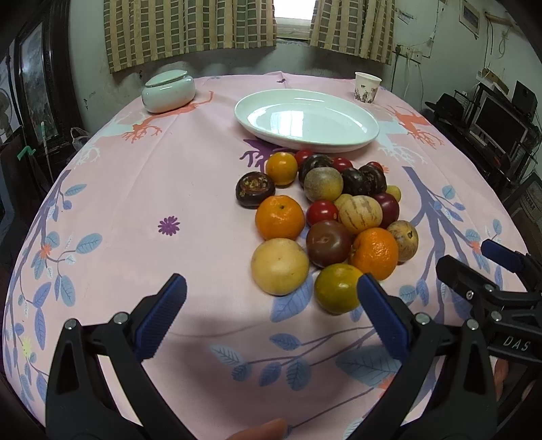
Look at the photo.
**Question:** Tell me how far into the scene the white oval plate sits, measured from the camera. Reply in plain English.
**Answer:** The white oval plate has a depth from the camera of 0.359 metres.

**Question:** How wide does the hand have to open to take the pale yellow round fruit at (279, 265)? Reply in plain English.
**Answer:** The pale yellow round fruit at (279, 265) measures 0.044 metres across.

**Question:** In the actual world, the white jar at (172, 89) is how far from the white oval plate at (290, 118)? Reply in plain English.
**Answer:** The estimated distance from the white oval plate at (290, 118) to the white jar at (172, 89) is 0.280 metres.

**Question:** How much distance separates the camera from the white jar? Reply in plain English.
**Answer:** The camera sees the white jar at a depth of 0.370 metres.

